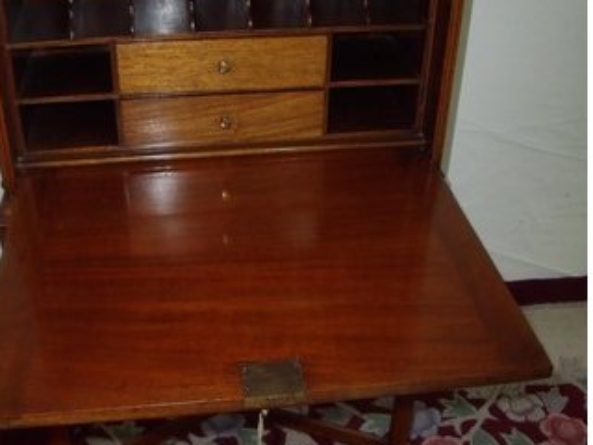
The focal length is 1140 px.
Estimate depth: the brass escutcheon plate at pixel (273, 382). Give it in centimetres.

99.9cm, roughly.

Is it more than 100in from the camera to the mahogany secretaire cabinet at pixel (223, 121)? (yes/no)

no

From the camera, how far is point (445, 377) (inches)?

The camera is 39.7in from point (445, 377).

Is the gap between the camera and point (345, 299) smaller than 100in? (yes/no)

yes

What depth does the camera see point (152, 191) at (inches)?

Roughly 49.0in from the viewpoint.

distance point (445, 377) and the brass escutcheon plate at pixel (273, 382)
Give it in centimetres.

They're about 15.3cm apart.

